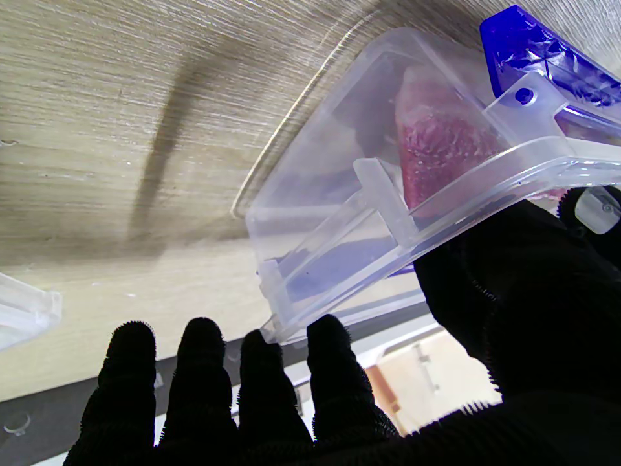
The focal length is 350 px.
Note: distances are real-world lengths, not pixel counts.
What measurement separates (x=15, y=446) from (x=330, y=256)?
1.399ft

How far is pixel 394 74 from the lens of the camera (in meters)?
0.098

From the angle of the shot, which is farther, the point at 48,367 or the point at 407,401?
the point at 407,401

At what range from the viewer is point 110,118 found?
10.2 centimetres

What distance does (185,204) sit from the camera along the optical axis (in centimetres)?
15.9

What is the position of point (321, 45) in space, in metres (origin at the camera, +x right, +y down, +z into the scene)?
(0.003, -0.059, 0.111)

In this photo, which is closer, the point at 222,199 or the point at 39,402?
the point at 222,199

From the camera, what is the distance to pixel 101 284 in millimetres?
195

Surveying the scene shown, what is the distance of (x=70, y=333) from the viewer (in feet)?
0.793

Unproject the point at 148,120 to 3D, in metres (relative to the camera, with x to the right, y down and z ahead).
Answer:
(-0.051, -0.036, 0.109)

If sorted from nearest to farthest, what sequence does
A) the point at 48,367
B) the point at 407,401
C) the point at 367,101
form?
the point at 367,101 < the point at 48,367 < the point at 407,401

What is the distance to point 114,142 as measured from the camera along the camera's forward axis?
0.111 meters

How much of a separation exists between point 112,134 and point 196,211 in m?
0.063

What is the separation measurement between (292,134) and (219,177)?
0.037 metres

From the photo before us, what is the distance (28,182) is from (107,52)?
0.185 feet

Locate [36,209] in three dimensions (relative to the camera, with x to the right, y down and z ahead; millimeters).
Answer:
(-100, -9, 122)

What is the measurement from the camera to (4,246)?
13.2 cm

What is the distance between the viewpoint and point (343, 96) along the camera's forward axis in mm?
116

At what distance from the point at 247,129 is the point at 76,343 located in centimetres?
24.4

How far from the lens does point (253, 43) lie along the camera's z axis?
10.1 centimetres

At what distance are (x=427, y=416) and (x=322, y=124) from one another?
2.492ft

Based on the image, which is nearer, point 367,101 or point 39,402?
point 367,101

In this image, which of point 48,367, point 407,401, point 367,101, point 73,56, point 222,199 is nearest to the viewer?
point 73,56
